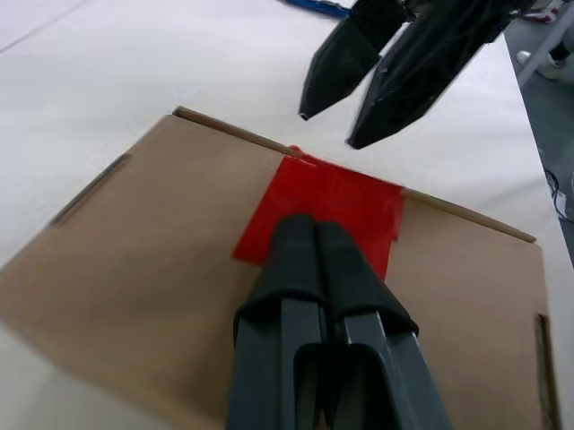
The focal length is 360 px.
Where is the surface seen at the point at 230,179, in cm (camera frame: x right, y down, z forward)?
(-2.0, -1.3, 12.9)

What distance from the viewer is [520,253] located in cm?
12.0

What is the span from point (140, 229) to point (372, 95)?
0.09m

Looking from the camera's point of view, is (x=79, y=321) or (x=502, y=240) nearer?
(x=79, y=321)

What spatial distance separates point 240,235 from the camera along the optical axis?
0.377 feet

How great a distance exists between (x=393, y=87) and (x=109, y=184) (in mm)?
103

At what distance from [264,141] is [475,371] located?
4.15 inches

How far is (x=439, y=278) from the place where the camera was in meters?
0.11

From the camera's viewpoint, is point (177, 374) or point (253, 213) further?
point (253, 213)

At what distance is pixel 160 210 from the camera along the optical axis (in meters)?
0.12

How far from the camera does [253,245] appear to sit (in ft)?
0.37

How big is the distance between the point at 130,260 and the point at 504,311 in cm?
11.3

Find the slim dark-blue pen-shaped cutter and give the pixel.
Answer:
[316,8]

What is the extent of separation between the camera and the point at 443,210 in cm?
12.8

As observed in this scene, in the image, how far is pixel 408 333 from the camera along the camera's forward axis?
61mm

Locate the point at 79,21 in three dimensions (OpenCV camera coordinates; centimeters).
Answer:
(-18.5, -17.5, 31.2)

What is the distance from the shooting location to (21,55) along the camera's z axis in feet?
0.89
